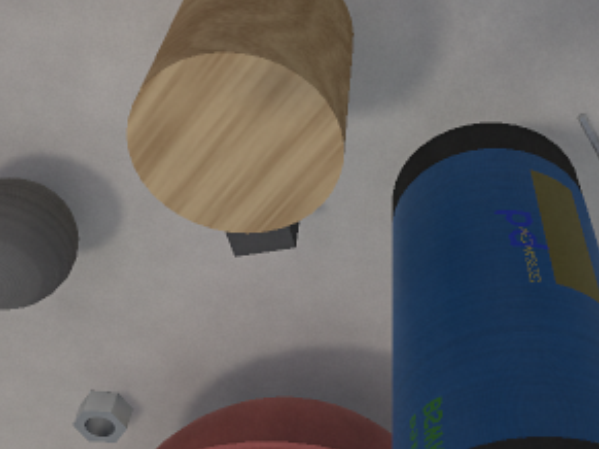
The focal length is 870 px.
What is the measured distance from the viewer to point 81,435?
1.282 ft

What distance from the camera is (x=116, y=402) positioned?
1.207ft

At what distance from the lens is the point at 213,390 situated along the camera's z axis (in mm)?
366

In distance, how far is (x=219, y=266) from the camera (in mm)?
323

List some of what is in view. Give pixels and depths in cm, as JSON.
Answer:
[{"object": "cylinder", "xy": [248, 97], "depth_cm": 20.4}, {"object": "ball", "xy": [7, 244], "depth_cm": 27.4}, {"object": "bottle", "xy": [519, 408], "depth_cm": 18.7}]

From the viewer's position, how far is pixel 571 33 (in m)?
0.252

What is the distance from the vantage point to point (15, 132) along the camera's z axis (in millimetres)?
293

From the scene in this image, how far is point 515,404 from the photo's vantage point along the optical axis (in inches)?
7.40
